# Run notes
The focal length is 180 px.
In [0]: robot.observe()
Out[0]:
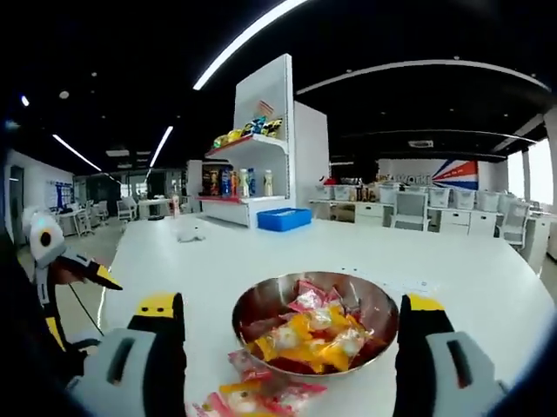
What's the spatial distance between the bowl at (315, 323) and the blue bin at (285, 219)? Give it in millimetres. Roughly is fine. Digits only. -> 753
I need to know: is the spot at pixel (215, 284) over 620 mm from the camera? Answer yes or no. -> No
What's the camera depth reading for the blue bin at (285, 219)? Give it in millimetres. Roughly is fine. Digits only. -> 936
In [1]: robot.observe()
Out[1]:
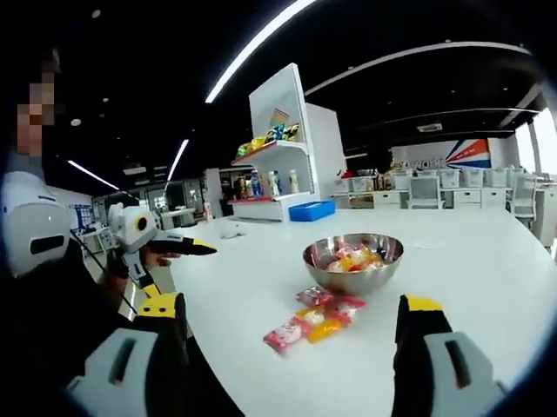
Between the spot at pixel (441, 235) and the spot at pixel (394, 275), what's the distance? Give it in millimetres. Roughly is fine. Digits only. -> 326
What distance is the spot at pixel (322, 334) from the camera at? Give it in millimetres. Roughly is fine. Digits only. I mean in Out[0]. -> 181
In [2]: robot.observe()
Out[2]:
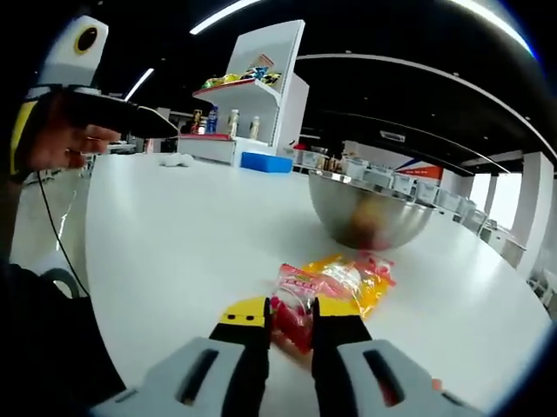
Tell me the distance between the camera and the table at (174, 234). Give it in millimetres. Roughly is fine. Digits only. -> 184
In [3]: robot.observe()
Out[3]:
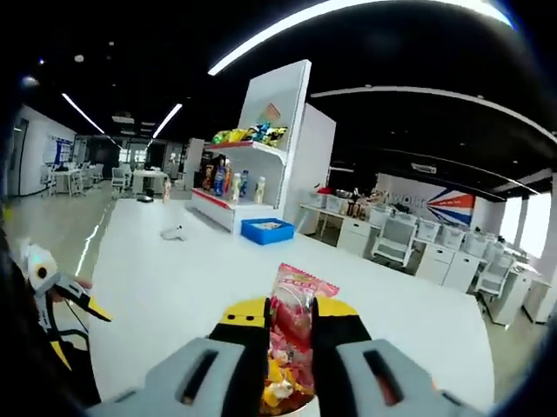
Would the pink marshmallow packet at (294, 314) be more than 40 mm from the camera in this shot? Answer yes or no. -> Yes
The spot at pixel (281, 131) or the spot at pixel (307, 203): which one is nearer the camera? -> spot at pixel (281, 131)
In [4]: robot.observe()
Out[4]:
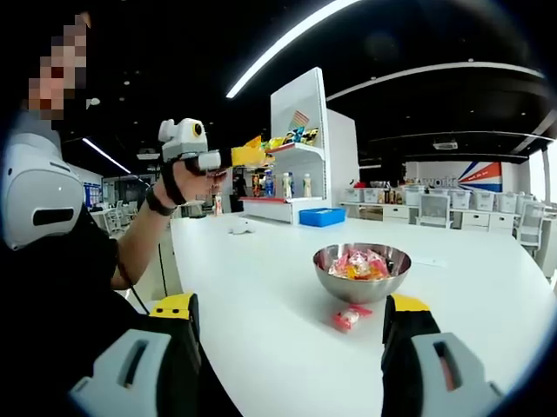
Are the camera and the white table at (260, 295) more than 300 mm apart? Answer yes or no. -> Yes
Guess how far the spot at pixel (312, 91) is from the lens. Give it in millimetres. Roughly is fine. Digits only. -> 1335
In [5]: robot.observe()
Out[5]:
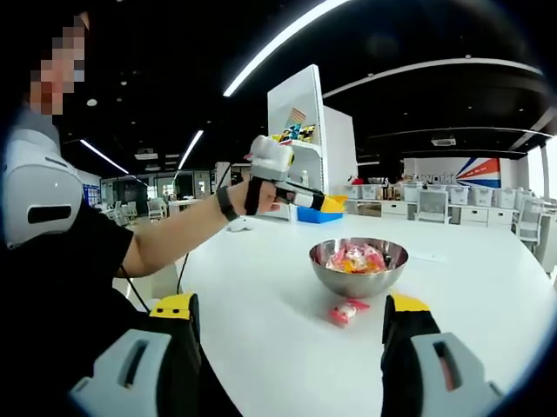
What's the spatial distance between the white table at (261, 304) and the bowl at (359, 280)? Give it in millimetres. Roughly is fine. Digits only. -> 190
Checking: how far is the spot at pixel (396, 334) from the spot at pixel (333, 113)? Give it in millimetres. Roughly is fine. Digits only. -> 3777
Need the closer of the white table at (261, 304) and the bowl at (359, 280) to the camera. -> bowl
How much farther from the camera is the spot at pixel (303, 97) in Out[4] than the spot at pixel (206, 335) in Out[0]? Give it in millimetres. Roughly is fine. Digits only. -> 1202
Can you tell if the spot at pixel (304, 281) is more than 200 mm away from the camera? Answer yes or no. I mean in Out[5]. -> Yes
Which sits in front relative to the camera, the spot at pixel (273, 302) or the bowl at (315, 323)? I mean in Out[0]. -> bowl at (315, 323)
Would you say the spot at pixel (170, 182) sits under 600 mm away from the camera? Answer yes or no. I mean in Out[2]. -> Yes
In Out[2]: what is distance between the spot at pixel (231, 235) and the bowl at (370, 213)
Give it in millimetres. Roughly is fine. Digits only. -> 161
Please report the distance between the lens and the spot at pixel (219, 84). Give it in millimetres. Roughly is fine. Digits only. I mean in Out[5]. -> 2458
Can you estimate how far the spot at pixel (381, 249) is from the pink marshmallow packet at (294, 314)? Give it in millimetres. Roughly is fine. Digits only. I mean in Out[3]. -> 2333
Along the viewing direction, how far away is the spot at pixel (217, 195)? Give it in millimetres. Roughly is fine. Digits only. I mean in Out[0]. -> 1363
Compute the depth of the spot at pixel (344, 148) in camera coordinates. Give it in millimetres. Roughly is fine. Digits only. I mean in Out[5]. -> 3369
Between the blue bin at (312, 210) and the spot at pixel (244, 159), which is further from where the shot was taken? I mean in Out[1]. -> spot at pixel (244, 159)
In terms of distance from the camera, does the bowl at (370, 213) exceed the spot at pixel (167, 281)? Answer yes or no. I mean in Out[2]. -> Yes
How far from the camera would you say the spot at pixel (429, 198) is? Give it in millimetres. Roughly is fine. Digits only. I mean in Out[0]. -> 1647
